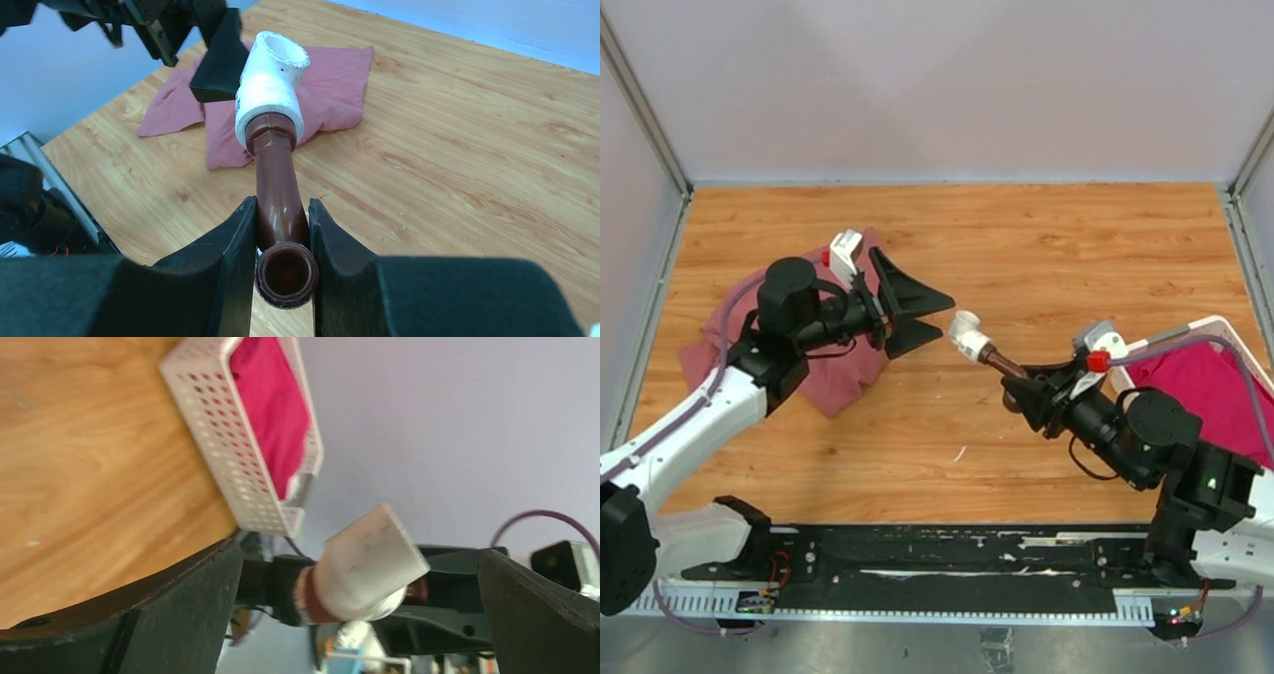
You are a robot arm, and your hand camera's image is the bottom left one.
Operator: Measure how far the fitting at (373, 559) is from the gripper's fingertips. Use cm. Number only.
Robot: 0.8
